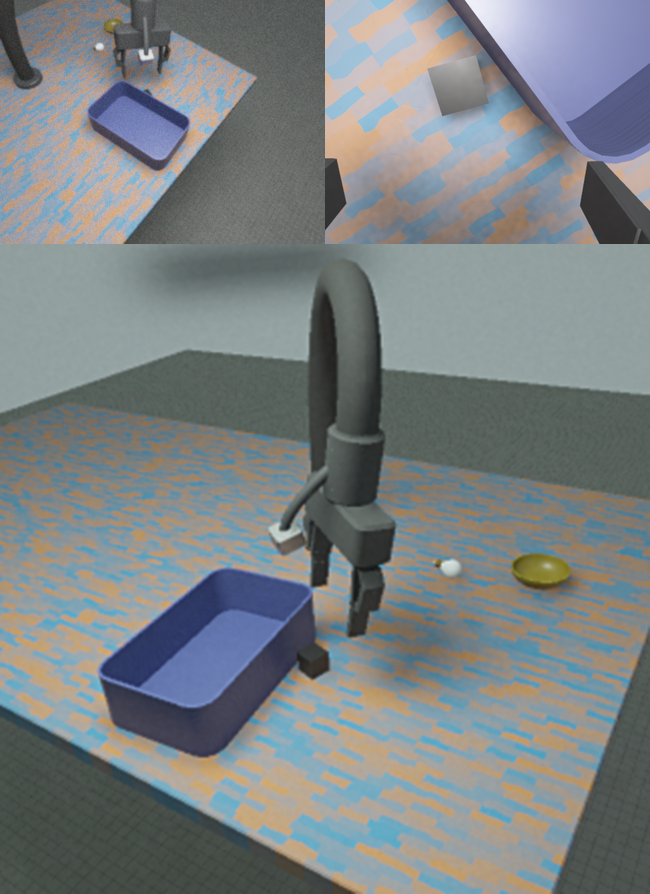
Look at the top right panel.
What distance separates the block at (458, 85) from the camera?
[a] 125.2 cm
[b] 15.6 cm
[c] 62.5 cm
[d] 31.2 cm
b
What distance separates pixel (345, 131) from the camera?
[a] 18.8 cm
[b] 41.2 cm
a
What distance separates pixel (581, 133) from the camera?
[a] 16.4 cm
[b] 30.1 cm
a
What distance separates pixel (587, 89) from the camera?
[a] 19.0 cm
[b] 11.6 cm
a
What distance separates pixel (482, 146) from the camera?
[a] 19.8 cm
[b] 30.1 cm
a
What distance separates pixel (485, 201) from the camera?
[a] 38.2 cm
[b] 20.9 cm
b
